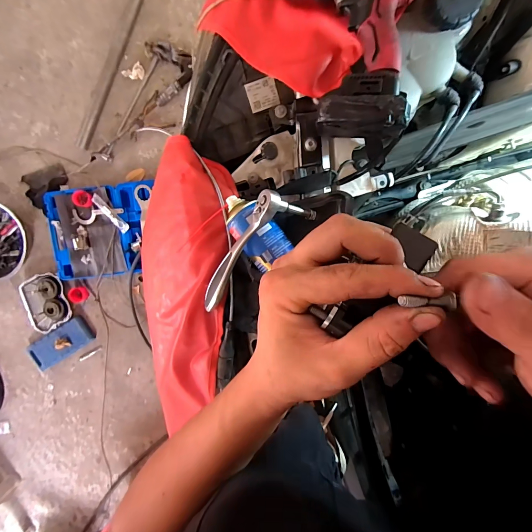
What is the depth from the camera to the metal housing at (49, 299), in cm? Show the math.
Edge pixels: (34, 275), (55, 329)
True size parallel to the image plane ≈ 26.7 cm
Size in the image = √((55 - 34)² + (329 - 275)²) = 58 px
Focal length ≈ 290 px
Distance = focal length × true size / size in the image = 290 × 26.7 / 58 = 133.5 cm
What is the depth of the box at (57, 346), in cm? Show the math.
Edge pixels: (33, 360), (89, 326)
True size parallel to the image plane ≈ 30.9 cm
Size in the image = √((89 - 33)² + (360 - 326)²) = 66 px
Distance = focal length × true size / size in the image = 290 × 30.9 / 66 = 135.8 cm
